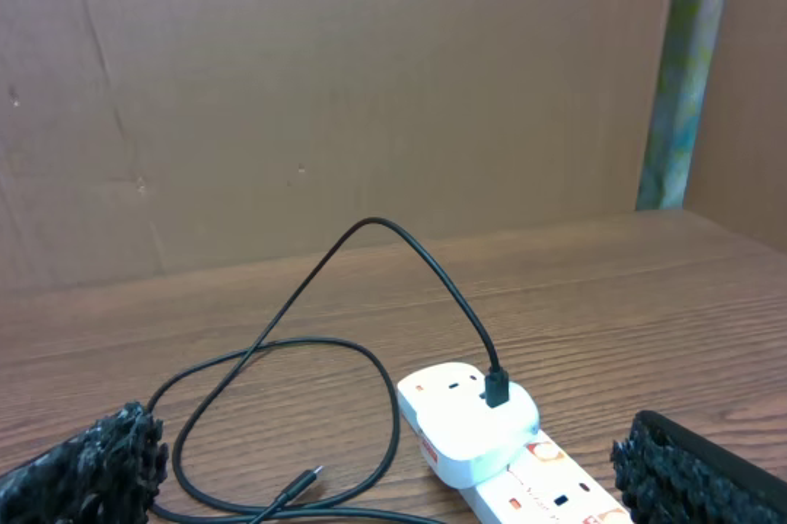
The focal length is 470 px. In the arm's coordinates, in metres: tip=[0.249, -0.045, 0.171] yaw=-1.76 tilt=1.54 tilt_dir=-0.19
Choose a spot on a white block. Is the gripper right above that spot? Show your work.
White block: pixel (465, 419)
Where the gripper would land: below the picture
Error right in the picture ≈ 0.028 m
Error up in the picture ≈ 0.134 m
Picture right, in the arm's axes = (cos(yaw), sin(yaw)) = (cos(-1.76), sin(-1.76)) = (-0.188, -0.982)
Picture up, in the arm's axes = (-sin(yaw), cos(yaw)) = (0.982, -0.188)
Move = error right * picture right + error up * picture up = 0.028 * (-0.188, -0.982) + 0.134 * (0.982, -0.188) = (0.126, -0.053) m
New position = tip + move = (0.249, -0.045) + (0.126, -0.053) = (0.375, -0.098) m
Length of the move = sqrt(0.126^2 + (-0.053)^2) = 0.137 m
Lined up (within 0.02 m)? 0.137 >= 0.02, so no
